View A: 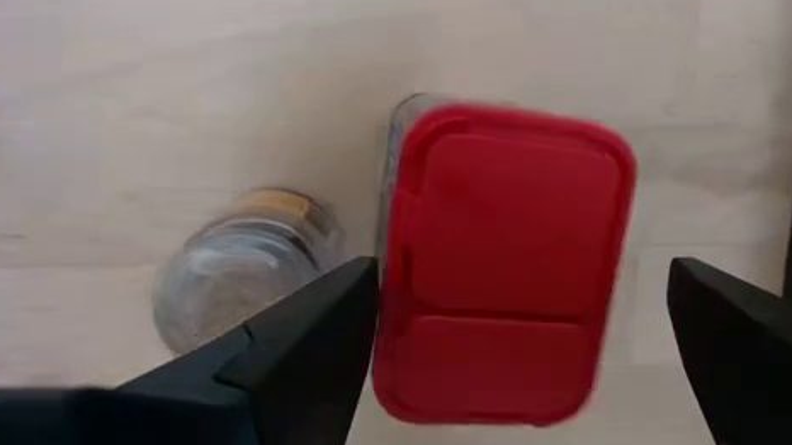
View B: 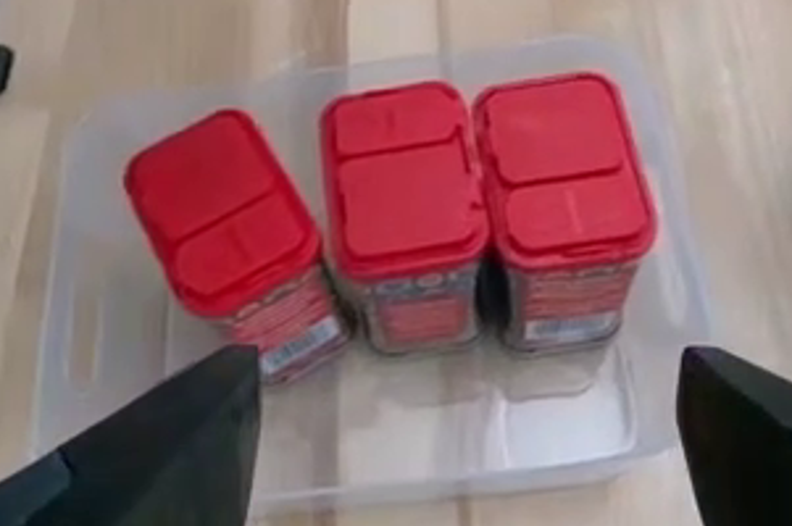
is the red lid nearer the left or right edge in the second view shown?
left
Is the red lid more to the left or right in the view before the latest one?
right
